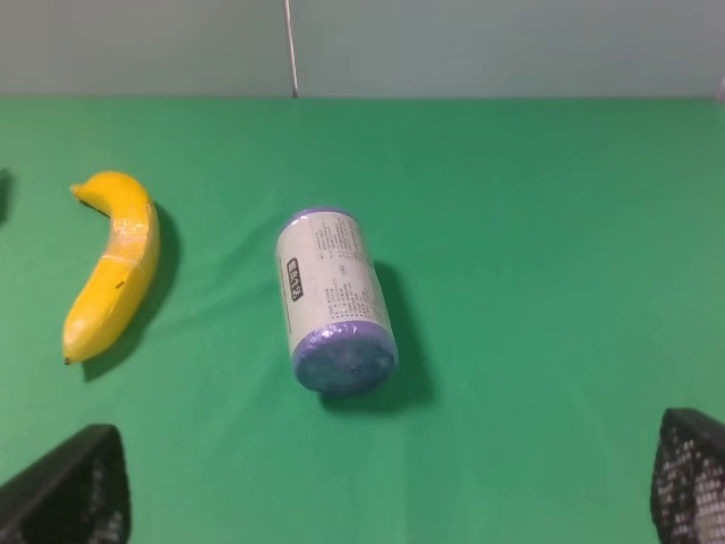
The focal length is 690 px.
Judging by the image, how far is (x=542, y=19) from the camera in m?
0.625

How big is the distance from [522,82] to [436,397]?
0.375m

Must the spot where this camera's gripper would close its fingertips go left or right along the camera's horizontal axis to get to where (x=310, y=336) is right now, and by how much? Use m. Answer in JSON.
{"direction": "left", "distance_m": 0.032}

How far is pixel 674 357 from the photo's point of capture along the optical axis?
0.445 meters

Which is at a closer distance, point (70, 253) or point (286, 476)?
point (286, 476)

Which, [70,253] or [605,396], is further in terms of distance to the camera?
[70,253]

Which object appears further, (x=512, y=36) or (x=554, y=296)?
(x=512, y=36)

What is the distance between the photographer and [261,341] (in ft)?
1.511

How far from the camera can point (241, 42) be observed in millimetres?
651

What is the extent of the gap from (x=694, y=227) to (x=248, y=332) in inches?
13.85

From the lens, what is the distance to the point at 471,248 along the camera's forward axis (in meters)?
0.526

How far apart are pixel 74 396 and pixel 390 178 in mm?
302

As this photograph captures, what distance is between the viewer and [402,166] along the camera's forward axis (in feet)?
1.981

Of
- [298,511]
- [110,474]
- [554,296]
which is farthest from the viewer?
[554,296]

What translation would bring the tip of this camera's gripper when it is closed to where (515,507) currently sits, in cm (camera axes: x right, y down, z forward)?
(7.9, 9.4, 25.0)

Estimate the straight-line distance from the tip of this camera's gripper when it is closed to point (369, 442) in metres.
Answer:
0.289

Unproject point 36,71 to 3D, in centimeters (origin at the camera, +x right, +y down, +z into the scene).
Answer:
(-31.6, -19.7, 67.3)

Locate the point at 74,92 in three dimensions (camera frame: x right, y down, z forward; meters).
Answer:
(-0.287, -0.182, 0.690)

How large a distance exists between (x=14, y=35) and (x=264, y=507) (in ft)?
1.697

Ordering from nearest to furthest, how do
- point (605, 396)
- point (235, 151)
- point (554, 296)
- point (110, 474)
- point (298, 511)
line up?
point (110, 474)
point (298, 511)
point (605, 396)
point (554, 296)
point (235, 151)

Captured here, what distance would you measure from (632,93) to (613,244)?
0.224m

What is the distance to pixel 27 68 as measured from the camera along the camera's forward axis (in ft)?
2.197

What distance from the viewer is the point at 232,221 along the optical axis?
0.552 m

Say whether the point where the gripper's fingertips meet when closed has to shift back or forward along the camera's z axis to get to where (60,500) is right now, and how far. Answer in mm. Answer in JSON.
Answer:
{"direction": "back", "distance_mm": 28}

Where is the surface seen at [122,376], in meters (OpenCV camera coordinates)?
(-0.153, 0.064, 0.440)

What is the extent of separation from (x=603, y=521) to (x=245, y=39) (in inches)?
20.02

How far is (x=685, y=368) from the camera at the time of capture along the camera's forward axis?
439 millimetres
